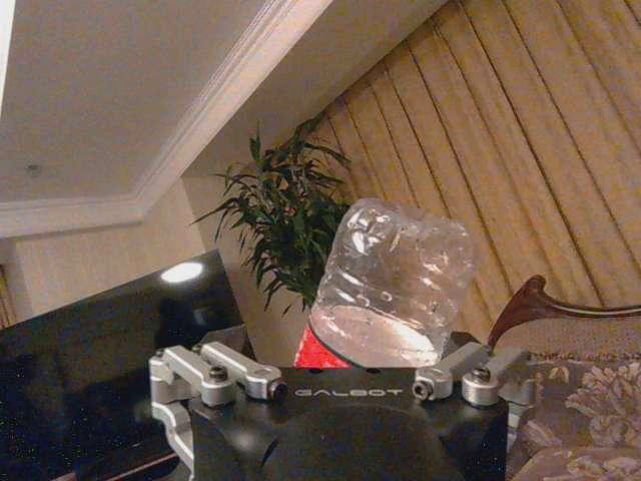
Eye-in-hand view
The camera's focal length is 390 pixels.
The spot at pixel (61, 442) — depth (feet)? A rough figure will do.
=> 6
Give me the range from the camera to the spot at pixel (453, 18). Give it in feet. A rough figure will do.
=> 7
Tell me if the spot at pixel (608, 436) is nearer to the camera than 2 ft.
=> no
Which one's further back, the spot at pixel (95, 440) or the spot at pixel (30, 224)?
=> spot at pixel (30, 224)
What is the distance between the camera and the spot at pixel (476, 321) (feet)? A rough figure will do.
=> 7
i need the depth for the spot at pixel (327, 114)
Give it in feet. A rough figure will do.
=> 9
